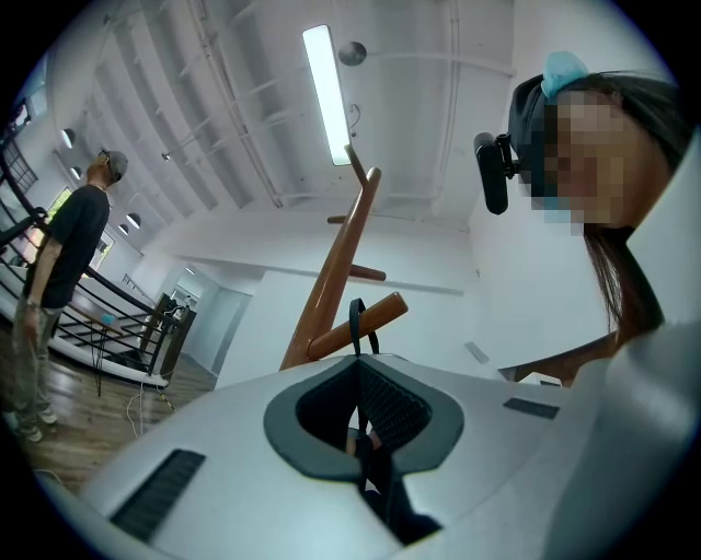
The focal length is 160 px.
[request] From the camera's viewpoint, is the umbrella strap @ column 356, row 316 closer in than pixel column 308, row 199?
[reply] Yes.
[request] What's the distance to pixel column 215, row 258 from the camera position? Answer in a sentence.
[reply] It's roughly 223 centimeters from the lens.
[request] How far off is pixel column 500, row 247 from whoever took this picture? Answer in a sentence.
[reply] That's 119 centimeters.
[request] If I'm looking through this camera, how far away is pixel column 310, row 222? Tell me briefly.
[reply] 235 centimeters or so.
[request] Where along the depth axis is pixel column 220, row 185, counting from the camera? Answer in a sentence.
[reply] It's roughly 246 centimeters from the lens.
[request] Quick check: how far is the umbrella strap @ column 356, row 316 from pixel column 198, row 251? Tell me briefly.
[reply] 369 centimeters
